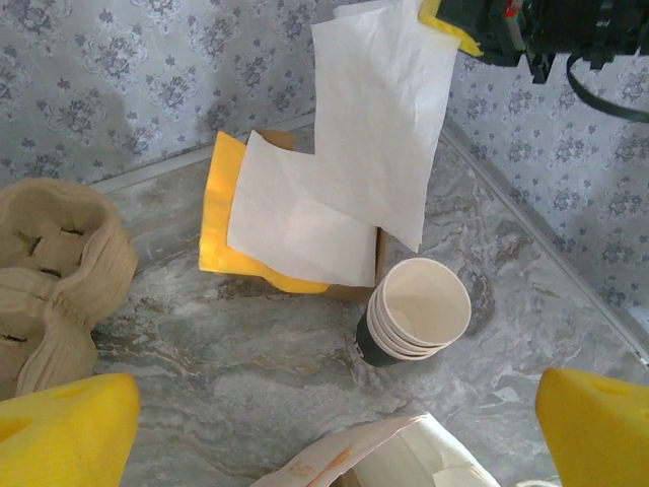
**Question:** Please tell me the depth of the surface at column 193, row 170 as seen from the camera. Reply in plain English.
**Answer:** Around 0.575 m.

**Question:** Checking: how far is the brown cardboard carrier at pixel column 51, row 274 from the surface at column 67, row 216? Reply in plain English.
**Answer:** Estimated: 0.057 m.

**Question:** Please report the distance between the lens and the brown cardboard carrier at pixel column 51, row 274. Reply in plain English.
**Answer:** Estimated at 0.363 m.

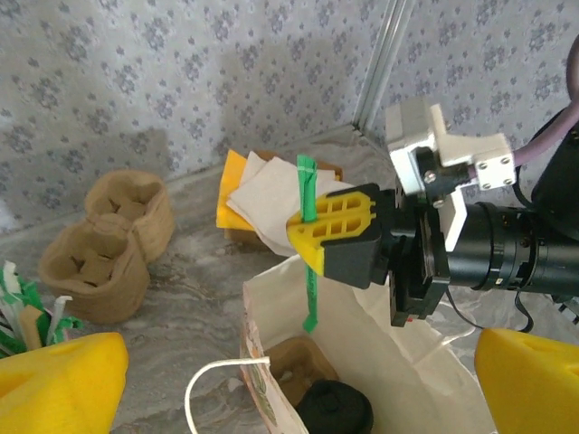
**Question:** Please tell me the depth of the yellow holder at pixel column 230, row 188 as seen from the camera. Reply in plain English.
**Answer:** Around 0.670 m.

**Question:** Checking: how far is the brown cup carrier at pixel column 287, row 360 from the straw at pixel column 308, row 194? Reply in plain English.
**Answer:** Estimated: 0.358 m.

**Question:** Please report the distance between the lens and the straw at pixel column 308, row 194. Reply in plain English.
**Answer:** Estimated at 0.226 m.

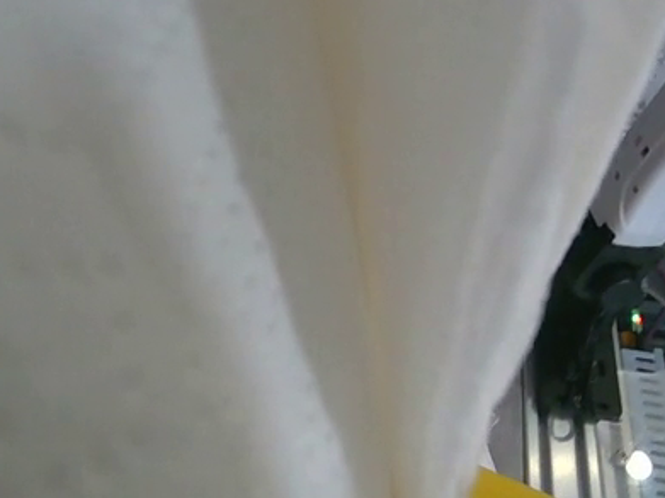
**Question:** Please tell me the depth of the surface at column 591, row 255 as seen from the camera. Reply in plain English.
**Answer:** Around 0.486 m.

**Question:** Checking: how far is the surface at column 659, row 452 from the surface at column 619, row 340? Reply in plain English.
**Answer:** Estimated: 0.102 m.

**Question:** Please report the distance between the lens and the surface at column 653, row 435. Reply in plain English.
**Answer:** Estimated at 0.539 m.

